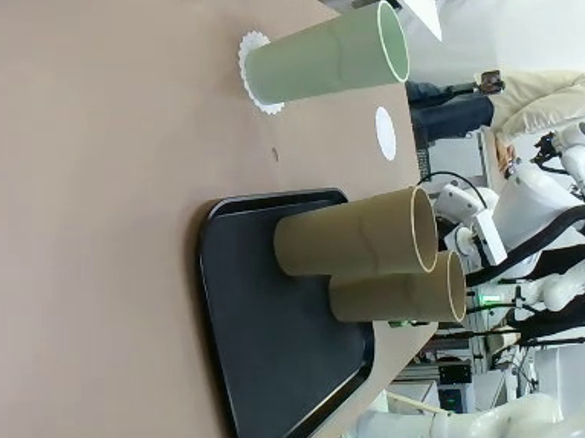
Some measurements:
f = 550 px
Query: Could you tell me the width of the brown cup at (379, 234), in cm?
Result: 7.3 centimetres.
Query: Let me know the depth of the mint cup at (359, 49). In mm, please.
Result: 497 millimetres.
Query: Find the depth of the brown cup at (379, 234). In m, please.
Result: 0.520 metres.
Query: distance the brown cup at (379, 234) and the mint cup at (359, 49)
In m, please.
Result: 0.180 metres.
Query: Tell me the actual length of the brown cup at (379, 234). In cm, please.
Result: 17.2 centimetres.
